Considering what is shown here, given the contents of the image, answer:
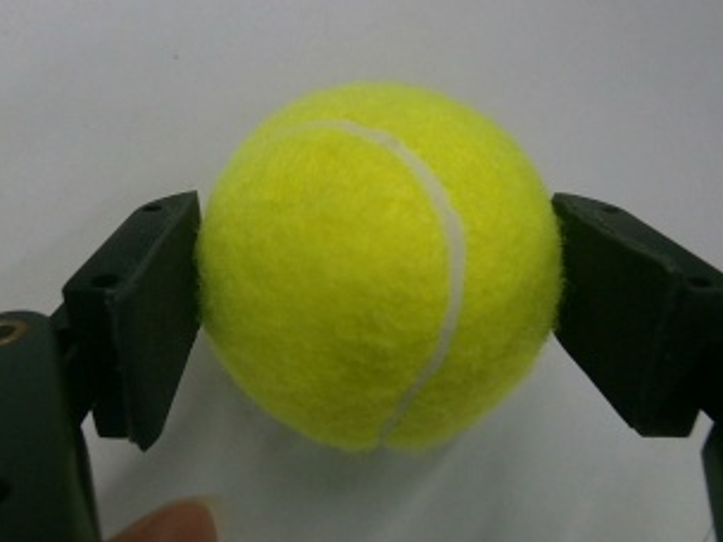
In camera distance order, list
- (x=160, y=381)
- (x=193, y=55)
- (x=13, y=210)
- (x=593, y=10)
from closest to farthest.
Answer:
(x=160, y=381)
(x=13, y=210)
(x=193, y=55)
(x=593, y=10)

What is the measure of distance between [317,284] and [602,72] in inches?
6.10

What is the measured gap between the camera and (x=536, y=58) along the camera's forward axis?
0.177 meters

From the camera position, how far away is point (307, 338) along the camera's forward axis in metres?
0.081

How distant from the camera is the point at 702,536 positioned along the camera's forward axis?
129mm

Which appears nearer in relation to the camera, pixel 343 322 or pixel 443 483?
pixel 343 322

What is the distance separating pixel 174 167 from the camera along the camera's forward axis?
0.131 meters

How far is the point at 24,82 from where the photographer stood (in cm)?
13.1

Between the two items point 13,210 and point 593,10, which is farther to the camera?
point 593,10

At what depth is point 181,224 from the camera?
0.303 ft

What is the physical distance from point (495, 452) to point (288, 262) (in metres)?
0.076

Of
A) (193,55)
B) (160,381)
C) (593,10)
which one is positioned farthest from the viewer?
(593,10)

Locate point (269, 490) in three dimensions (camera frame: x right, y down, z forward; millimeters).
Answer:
(-20, 47, 109)

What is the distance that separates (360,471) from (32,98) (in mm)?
124

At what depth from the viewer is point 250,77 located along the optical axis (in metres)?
0.147

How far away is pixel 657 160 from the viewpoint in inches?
6.79

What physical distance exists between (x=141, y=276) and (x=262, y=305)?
0.73 inches

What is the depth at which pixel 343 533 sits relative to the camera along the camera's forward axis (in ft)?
0.359

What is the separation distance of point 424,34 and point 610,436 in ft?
0.431

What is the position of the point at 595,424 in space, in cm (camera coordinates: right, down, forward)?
(5.9, 3.9, 13.3)

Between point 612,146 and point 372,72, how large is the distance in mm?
81

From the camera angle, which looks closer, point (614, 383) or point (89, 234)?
point (614, 383)

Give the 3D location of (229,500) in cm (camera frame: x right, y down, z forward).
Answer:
(-2.8, 4.8, 10.7)
